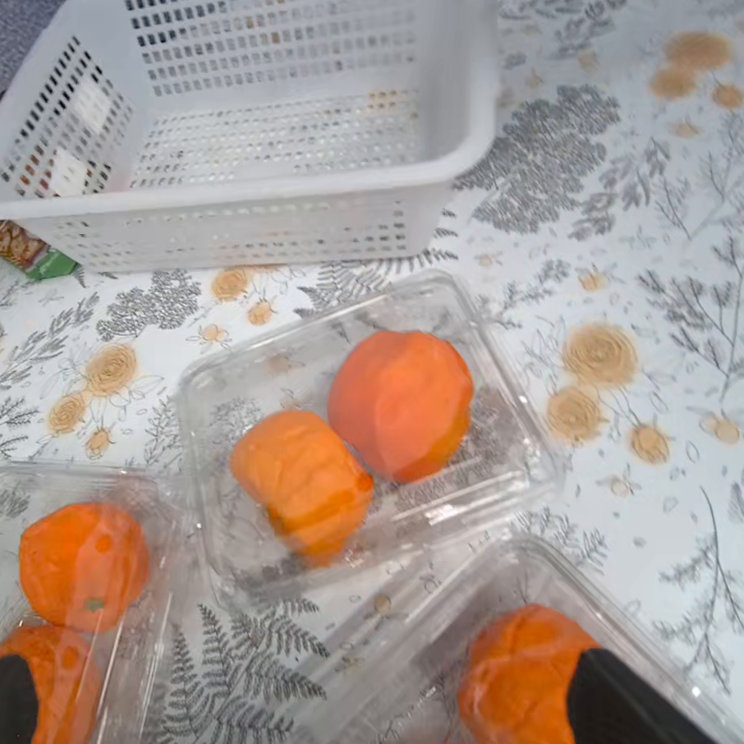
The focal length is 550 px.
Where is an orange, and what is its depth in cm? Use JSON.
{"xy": [399, 404], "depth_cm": 26.7}
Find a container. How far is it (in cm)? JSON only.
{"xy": [246, 107], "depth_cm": 51.8}
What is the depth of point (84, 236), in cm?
38.4
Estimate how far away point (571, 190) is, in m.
0.392
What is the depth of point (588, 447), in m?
0.303
